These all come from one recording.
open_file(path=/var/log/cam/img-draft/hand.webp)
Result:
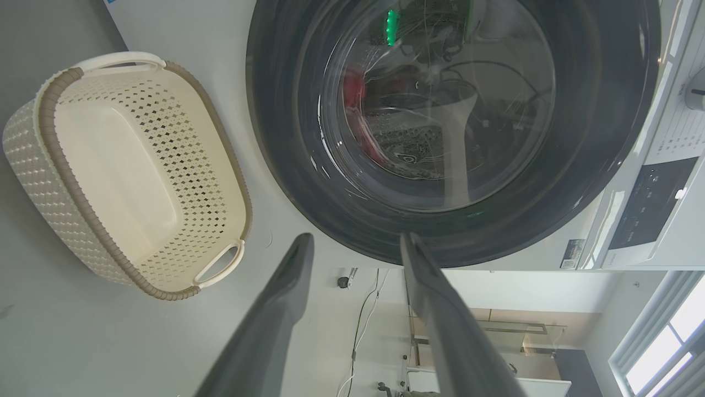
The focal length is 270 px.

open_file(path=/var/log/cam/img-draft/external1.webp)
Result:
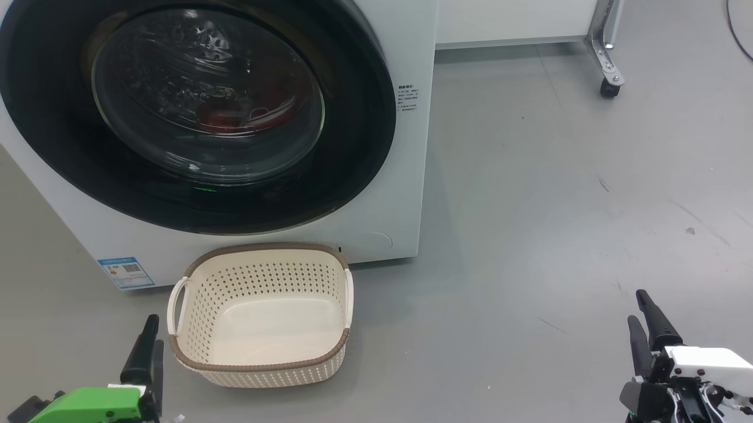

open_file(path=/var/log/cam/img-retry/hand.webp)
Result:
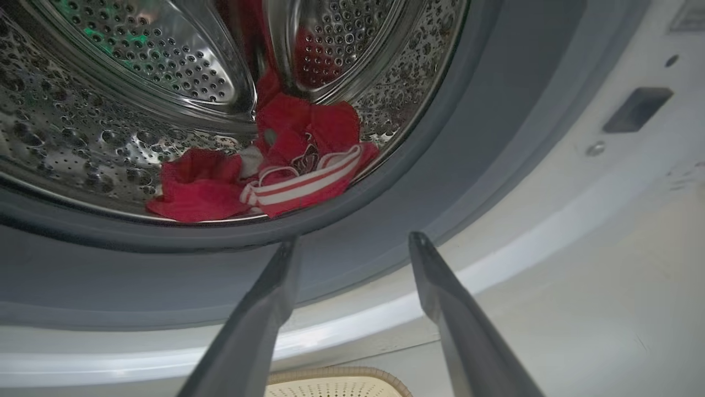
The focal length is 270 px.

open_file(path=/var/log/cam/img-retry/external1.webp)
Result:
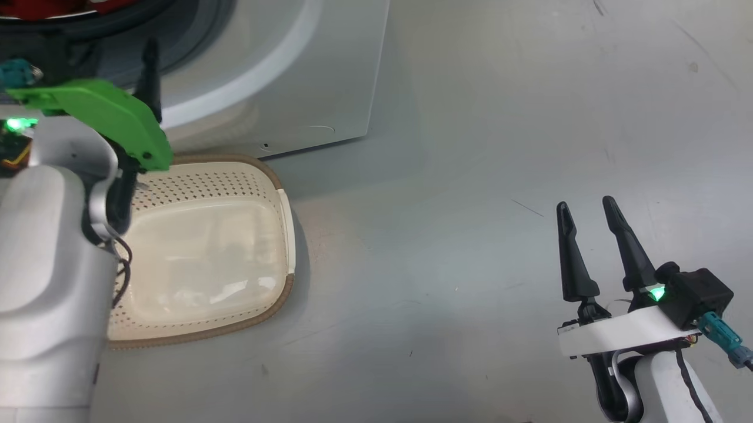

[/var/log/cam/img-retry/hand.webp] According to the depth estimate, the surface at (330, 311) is 20.7cm from the camera.
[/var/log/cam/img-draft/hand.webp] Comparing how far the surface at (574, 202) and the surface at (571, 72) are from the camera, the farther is the surface at (574, 202).
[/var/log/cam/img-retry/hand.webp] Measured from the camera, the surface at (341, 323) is 21.2cm away.
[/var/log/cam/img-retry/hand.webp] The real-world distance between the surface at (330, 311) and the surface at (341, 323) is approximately 1.5cm.
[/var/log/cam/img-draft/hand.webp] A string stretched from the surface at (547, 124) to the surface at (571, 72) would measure 6.2cm.
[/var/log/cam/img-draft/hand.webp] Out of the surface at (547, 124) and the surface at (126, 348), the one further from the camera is the surface at (126, 348).
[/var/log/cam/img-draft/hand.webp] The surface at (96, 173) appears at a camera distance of 37.1cm.
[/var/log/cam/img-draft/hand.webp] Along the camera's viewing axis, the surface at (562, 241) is 40.5cm out.
